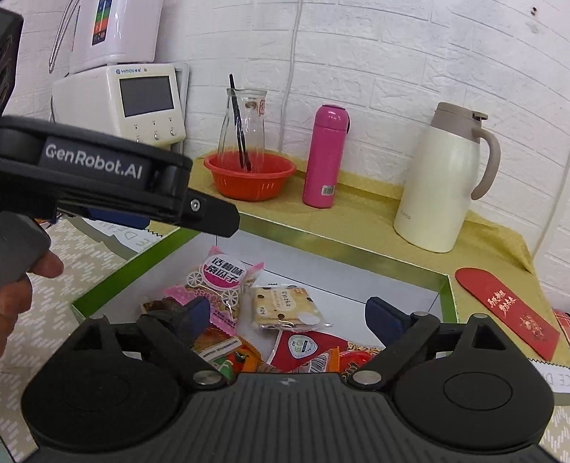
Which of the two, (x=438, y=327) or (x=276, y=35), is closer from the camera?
(x=438, y=327)

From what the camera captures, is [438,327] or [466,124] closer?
[438,327]

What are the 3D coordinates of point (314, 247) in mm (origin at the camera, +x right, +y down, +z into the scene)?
(31, 17, 287)

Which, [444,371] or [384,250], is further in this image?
[384,250]

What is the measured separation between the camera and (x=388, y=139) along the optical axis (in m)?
0.502

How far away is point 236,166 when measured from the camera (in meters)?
0.514

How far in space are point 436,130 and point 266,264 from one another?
1.139 feet

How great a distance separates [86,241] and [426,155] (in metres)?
0.552

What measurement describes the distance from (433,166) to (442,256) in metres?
0.157

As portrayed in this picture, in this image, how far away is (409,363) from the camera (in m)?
0.062

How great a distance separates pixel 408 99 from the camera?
1.483 ft

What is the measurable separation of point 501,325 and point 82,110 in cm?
94.5

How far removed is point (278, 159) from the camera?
1.874ft

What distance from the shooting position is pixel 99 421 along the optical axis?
0.111 ft

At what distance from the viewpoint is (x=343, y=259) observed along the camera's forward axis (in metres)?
0.279

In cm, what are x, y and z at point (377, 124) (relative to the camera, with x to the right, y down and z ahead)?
(18.6, -21.5, 49.9)

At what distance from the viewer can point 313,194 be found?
0.517 metres
